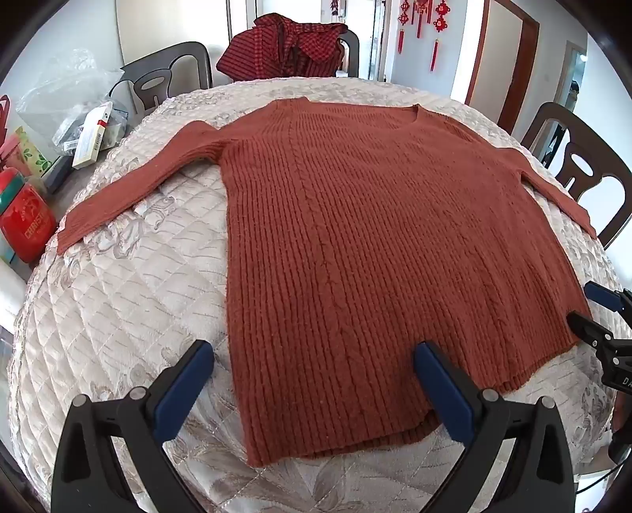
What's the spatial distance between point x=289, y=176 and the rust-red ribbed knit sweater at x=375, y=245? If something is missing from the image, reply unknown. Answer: 7.2 cm
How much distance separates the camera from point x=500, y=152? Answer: 17.9 cm
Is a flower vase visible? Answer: no
